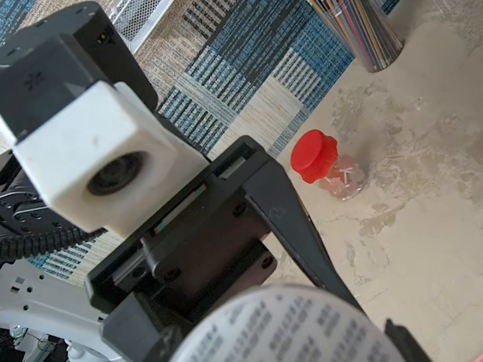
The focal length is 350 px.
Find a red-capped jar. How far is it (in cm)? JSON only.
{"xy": [319, 162], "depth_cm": 48.1}
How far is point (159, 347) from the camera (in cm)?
7.7
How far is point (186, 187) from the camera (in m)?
0.166
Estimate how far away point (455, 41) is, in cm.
54.4
